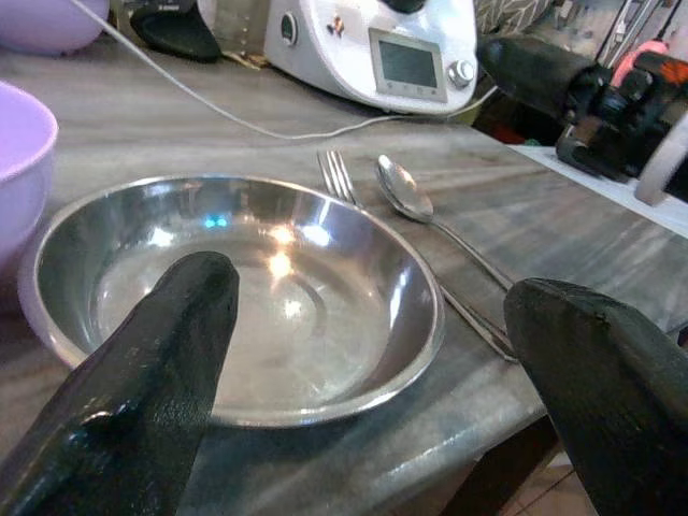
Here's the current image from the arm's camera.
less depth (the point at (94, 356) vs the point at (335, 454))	the point at (94, 356)
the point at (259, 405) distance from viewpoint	157 mm
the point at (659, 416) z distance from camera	60 mm
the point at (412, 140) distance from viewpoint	526 mm
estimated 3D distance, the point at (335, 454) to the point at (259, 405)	32 mm
